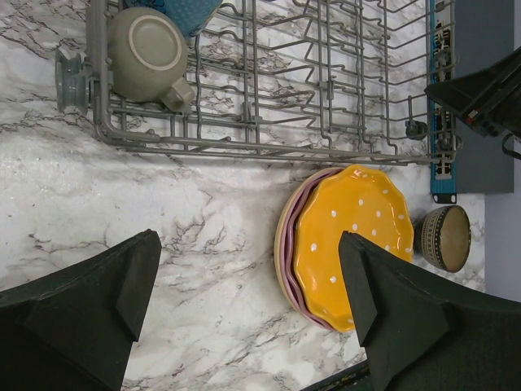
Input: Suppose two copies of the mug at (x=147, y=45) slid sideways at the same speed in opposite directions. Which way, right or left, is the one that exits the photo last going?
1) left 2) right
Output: 2
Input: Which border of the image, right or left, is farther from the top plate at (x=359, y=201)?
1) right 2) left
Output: 2
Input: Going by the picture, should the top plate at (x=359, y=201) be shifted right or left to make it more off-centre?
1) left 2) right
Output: 2
